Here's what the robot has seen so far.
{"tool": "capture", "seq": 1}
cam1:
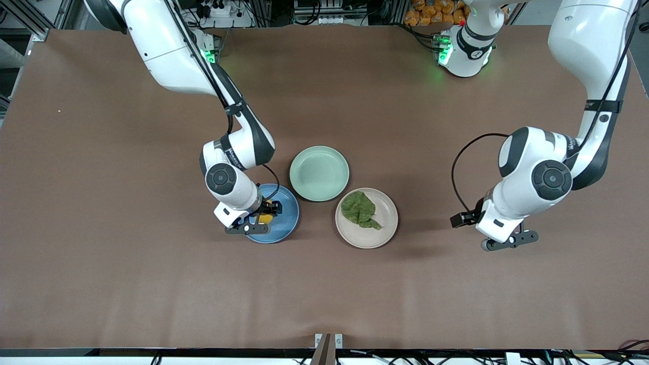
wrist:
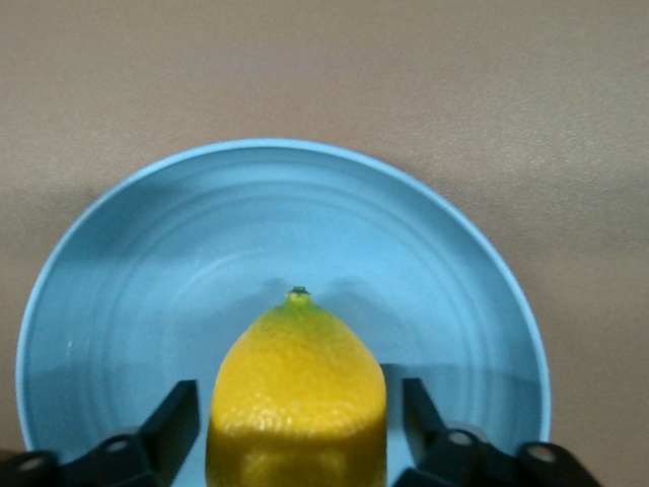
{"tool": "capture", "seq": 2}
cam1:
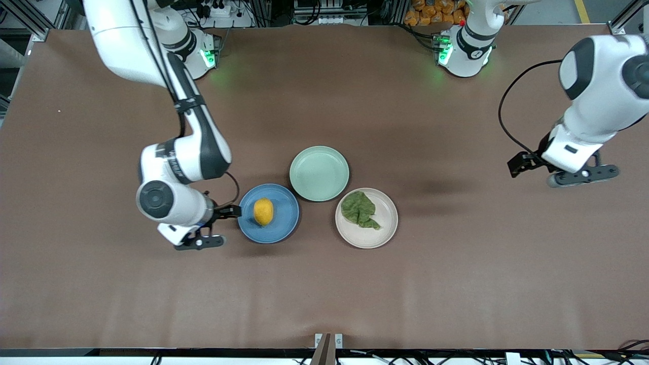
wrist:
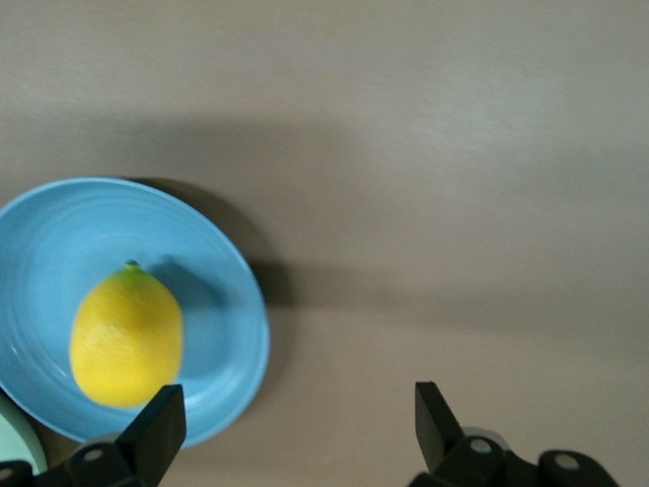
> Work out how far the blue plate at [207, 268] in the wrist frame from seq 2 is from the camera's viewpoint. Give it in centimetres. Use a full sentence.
In camera coordinates, the blue plate at [207, 268] in the wrist frame from seq 2 has a depth of 25.9 centimeters.
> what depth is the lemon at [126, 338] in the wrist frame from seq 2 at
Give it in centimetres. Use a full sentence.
The estimated depth of the lemon at [126, 338] in the wrist frame from seq 2 from the camera is 22.0 centimeters.
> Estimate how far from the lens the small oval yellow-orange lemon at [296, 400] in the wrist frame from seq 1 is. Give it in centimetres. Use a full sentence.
The estimated depth of the small oval yellow-orange lemon at [296, 400] in the wrist frame from seq 1 from the camera is 10.9 centimeters.
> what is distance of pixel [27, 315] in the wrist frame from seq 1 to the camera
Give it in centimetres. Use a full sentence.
The image puts pixel [27, 315] in the wrist frame from seq 1 at a depth of 14.5 centimeters.
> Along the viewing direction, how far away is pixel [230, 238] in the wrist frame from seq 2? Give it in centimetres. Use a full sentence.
The range from the camera to pixel [230, 238] in the wrist frame from seq 2 is 26.3 centimeters.
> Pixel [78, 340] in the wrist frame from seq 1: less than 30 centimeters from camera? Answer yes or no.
yes
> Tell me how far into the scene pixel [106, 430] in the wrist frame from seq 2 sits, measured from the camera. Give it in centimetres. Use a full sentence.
The depth of pixel [106, 430] in the wrist frame from seq 2 is 28.7 centimeters.
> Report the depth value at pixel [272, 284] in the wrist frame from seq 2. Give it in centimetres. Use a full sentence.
The depth of pixel [272, 284] in the wrist frame from seq 2 is 27.1 centimeters.
